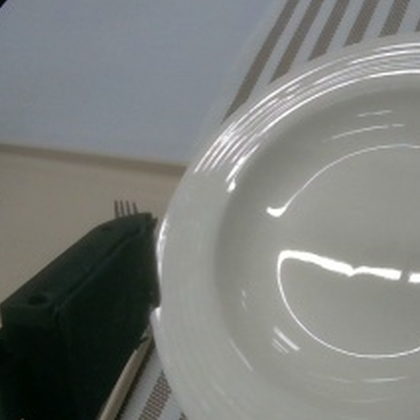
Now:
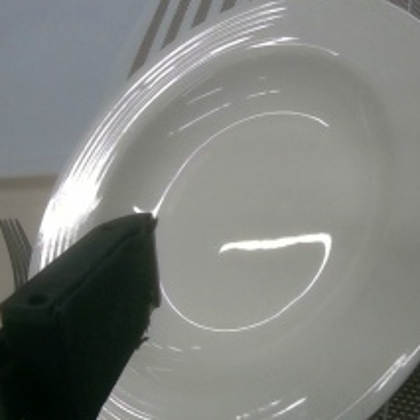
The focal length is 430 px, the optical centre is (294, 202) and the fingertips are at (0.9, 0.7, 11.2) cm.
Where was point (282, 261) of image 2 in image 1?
out of view
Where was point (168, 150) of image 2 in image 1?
[299, 159]
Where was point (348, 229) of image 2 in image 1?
out of view
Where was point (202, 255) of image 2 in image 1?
[329, 269]
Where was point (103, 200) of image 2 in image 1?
[233, 196]
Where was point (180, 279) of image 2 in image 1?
[302, 284]
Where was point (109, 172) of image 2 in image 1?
[242, 171]
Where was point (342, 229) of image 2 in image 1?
out of view
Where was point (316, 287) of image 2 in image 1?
out of view
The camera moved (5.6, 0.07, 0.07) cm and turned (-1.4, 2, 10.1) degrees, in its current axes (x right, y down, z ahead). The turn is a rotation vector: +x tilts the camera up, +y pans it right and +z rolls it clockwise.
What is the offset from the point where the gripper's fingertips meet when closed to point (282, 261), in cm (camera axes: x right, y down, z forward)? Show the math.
Same point in image 1: out of view, so can't triangulate
Estimated depth ~ 17.6 cm
Right of the camera = (x - centre x) * depth / focal length = (282 - 294) * 17.6 / 430 = -0.5 cm
Down from the camera = (y - centre y) * depth / focal length = (261 - 202) * 17.6 / 430 = 2.4 cm
Offset = (right, down, depth) - fingertips = (-0.5, 2.4, 17.6) - (0.9, 0.7, 11.2) = (-1.4, 1.7, 6.4) cm
Between the fingers? no
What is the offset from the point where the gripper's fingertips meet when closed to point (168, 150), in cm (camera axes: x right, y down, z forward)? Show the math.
Same point in image 1: (299, 159)
Lens distortion: small
With the camera's turn undone = (299, 159) rotated by (1.4, -2, -10.1) degrees = (275, 149)
Disparity in x = 275 - 168 = 107 px
Pixels from centre = 275 - 294 = -19 px
Depth = (focal length * move right - pixels from centre * move ahead) / disparity = (430 * 5.6 - (-19) * 0.07) / 107 = (2408 - (-1.33)) / 107 = 2409.33 / 107 = 22.5 cm
Right of the camera = (x - centre x) * depth / focal length = (168 - 294) * 22.5 / 430 = -6.6 cm
Down from the camera = (y - centre y) * depth / focal length = (150 - 202) * 22.5 / 430 = -2.7 cm
Offset = (right, down, depth) - fingertips = (-6.6, -2.7, 22.5) - (0.9, 0.7, 11.2) = (-7.5, -3.4, 11.3) cm
Between the fingers? no
